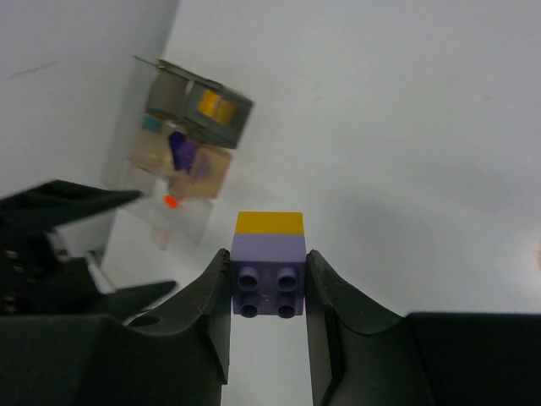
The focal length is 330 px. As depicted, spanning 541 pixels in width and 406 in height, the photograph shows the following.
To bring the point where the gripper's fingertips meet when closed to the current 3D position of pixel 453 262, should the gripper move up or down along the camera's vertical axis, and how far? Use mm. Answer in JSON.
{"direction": "down", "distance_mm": 30}

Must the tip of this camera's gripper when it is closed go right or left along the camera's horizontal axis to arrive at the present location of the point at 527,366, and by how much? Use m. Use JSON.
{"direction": "right", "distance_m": 0.025}

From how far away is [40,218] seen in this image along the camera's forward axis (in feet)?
0.69

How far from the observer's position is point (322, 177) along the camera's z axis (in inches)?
15.49

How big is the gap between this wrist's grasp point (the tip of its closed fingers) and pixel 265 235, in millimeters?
10

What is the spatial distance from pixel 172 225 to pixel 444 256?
41.5 centimetres

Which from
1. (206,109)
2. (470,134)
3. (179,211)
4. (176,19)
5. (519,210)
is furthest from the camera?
(176,19)

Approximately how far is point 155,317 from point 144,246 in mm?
577

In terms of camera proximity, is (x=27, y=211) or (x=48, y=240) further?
(x=48, y=240)

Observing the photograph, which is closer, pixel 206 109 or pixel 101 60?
pixel 206 109

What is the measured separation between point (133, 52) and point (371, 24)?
0.48 m

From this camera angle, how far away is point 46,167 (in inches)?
24.60

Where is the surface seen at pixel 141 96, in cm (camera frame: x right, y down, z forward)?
(-21.4, -17.4, 53.1)

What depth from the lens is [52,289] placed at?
0.25m

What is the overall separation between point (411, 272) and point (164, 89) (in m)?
0.44

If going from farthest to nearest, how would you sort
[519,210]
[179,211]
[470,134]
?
[179,211] > [470,134] > [519,210]

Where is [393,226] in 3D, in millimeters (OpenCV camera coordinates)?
(122, 21, 341)

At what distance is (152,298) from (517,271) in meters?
0.30

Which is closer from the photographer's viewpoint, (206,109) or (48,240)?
(48,240)

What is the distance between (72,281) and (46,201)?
0.234 feet

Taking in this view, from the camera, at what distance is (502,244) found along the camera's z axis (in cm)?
28.4

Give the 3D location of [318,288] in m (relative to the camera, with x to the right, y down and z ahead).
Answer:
(0.013, 0.025, 0.102)

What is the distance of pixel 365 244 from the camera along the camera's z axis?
0.36 meters

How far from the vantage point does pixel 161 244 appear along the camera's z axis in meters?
0.51

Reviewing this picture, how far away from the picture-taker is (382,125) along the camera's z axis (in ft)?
1.16

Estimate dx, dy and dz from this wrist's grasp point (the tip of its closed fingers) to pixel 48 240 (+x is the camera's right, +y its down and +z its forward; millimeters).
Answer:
(-175, 4, 108)

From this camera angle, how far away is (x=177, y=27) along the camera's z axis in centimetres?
58.1
